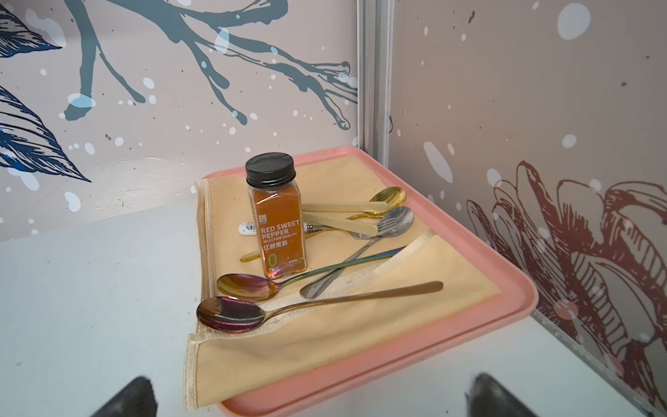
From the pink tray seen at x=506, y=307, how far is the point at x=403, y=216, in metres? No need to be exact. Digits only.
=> 0.13
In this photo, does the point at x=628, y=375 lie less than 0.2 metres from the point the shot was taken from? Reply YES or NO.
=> NO.
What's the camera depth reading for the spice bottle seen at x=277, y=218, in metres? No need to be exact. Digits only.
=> 0.28
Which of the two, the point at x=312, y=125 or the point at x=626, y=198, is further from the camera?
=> point at x=312, y=125
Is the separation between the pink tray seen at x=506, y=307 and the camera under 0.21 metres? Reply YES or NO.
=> NO.
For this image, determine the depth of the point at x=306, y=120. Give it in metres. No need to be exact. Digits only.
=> 0.53
